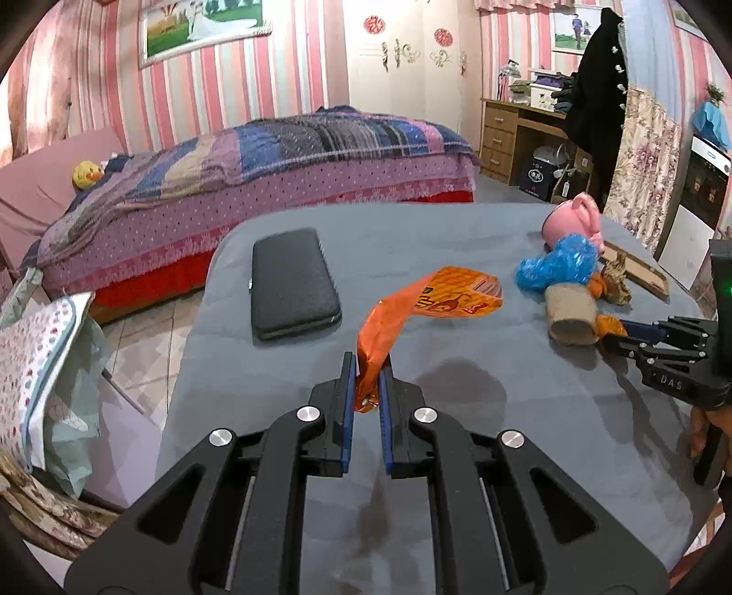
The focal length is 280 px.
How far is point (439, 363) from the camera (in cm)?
20.5
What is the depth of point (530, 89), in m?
1.692
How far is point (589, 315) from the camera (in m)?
0.191
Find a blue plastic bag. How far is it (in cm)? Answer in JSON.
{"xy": [573, 259], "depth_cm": 22.2}
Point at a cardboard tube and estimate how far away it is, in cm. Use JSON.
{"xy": [570, 304], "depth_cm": 20.1}
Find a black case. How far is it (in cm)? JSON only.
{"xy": [293, 292], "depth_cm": 25.4}
